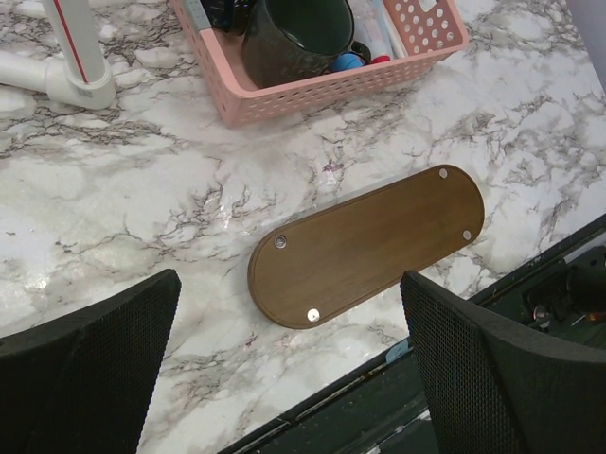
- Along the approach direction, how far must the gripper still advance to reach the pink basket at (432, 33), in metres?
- ~0.386 m.
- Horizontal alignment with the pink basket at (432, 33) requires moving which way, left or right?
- Right.
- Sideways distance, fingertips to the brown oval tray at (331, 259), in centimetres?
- Right: 3.2 cm.
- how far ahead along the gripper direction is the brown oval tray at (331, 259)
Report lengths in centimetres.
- ~13.4 cm.
